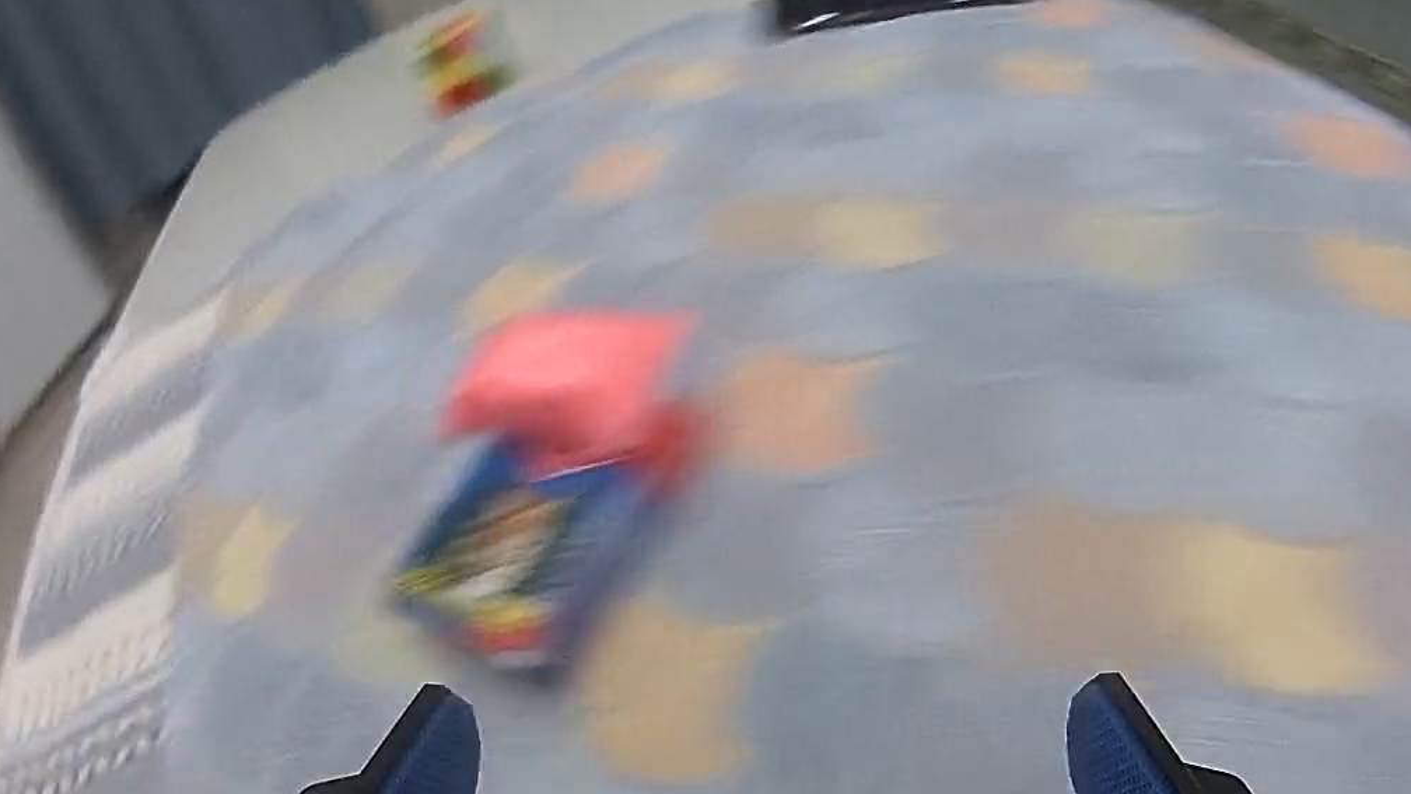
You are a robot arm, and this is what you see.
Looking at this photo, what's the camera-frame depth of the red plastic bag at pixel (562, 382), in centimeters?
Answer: 22.7
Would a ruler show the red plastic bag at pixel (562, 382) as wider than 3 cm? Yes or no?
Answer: yes
